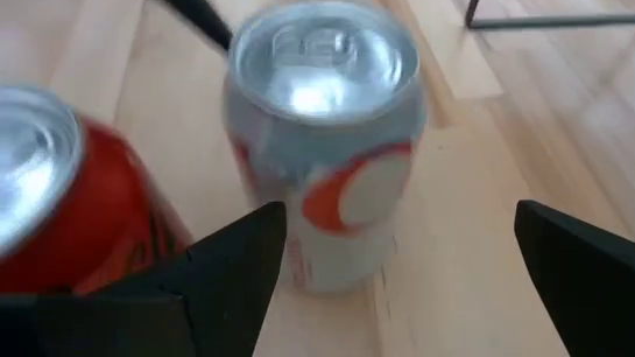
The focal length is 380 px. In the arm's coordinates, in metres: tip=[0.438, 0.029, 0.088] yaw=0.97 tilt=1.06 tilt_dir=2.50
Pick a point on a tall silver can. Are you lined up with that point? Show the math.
Tall silver can: at (324, 98)
Going straight down, the gripper lands at: (376, 315)
Error right in the picture ≈ -0.025 m
Error up in the picture ≈ 0.023 m
Picture right, in the arm's axes = (cos(yaw), sin(yaw)) = (cos(0.97), sin(0.97)) = (0.565, 0.825)
Picture up, in the arm's axes = (-sin(yaw), cos(yaw)) = (-0.825, 0.565)
Move = error right * picture right + error up * picture up = -0.025 * (0.565, 0.825) + 0.023 * (-0.825, 0.565) = (-0.033, -0.008) m
New position = tip + move = (0.438, 0.029) + (-0.033, -0.008) = (0.405, 0.021) m
Length of the move = sqrt((-0.033)^2 + (-0.008)^2) = 0.034 m
Lined up (within 0.02 m)? 0.034 >= 0.02, so no
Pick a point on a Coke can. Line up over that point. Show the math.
Coke can: at (91, 226)
Going straight down, the gripper lands at: (376, 315)
Error right in the picture ≈ -0.072 m
Error up in the picture ≈ -0.017 m, ignoring height (the point only appears above the landing spot because of the viewpoint)
Picture right, in the arm's axes = (cos(yaw), sin(yaw)) = (cos(0.97), sin(0.97)) = (0.565, 0.825)
Picture up, in the arm's axes = (-sin(yaw), cos(yaw)) = (-0.825, 0.565)
Move = error right * picture right + error up * picture up = -0.072 * (0.565, 0.825) + (-0.017) * (-0.825, 0.565) = (-0.027, -0.069) m
New position = tip + move = (0.438, 0.029) + (-0.027, -0.069) = (0.411, -0.040) m
Length of the move = sqrt((-0.027)^2 + (-0.069)^2) = 0.074 m
Lined up before moving (within 0.02 m)? 0.074 >= 0.02, so no
